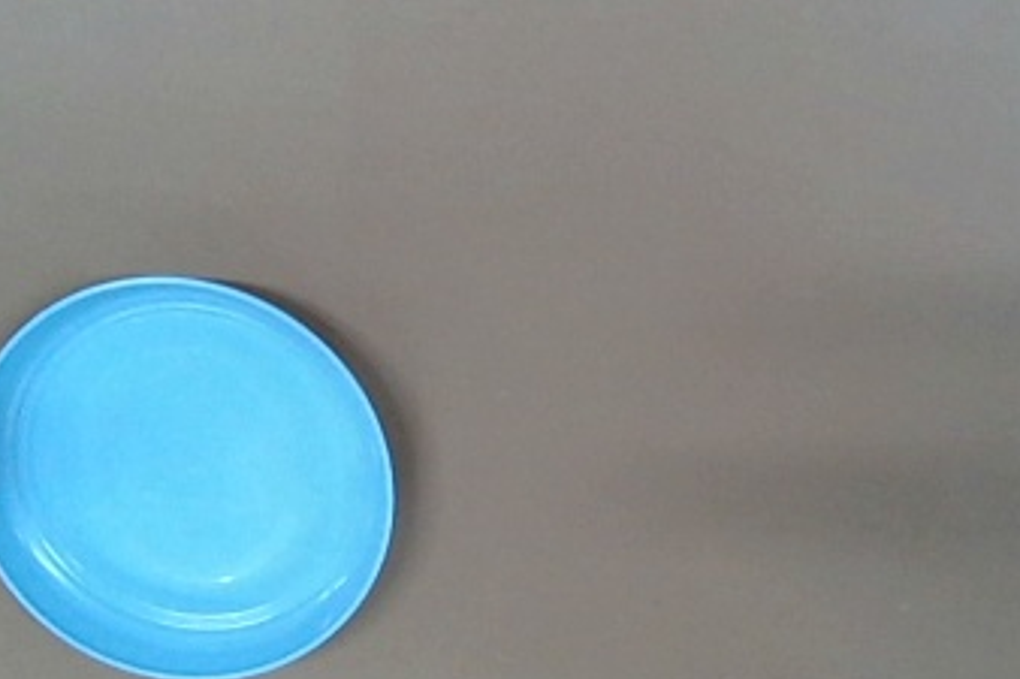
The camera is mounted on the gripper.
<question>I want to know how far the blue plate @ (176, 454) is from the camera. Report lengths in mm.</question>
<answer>Approx. 547 millimeters.</answer>
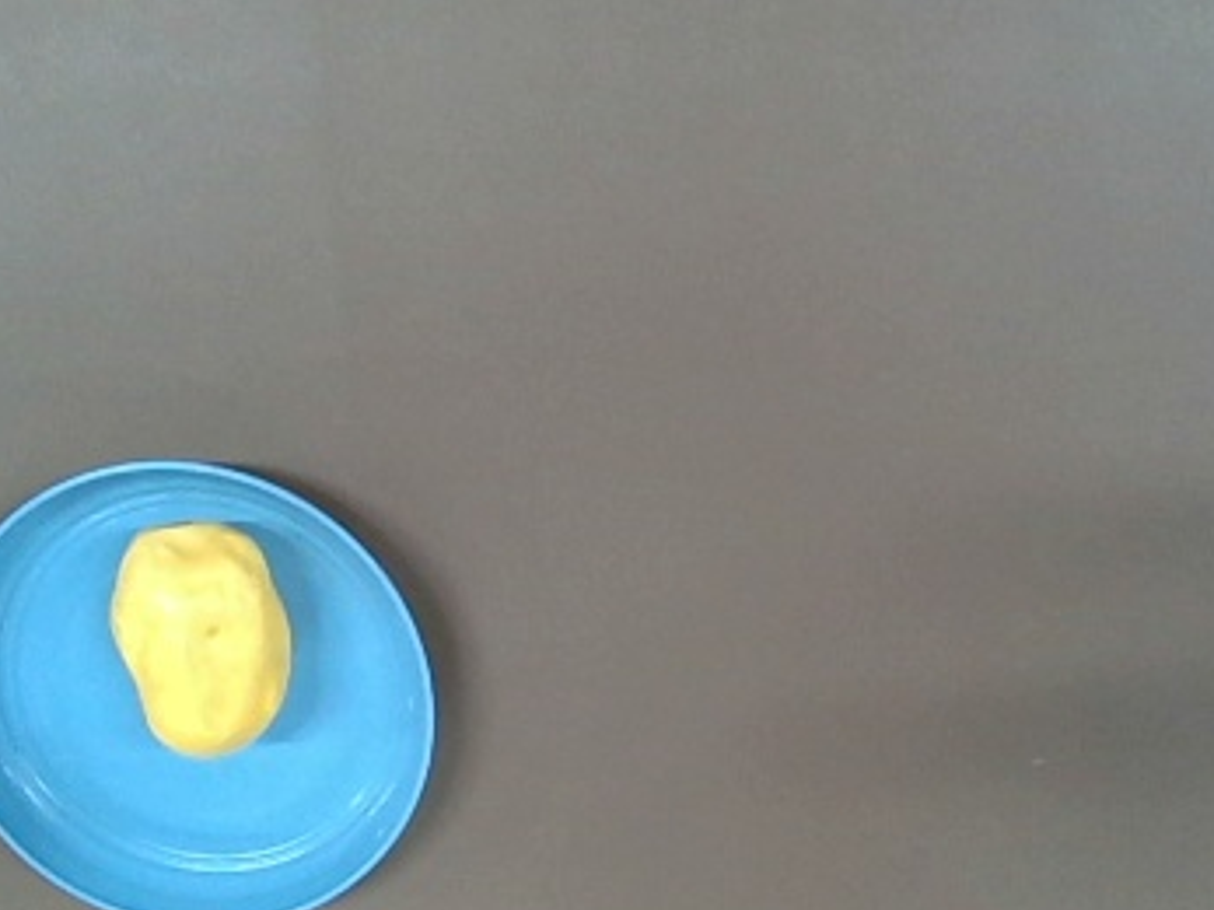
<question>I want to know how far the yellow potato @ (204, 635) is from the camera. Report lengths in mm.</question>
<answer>Approx. 497 millimeters.</answer>
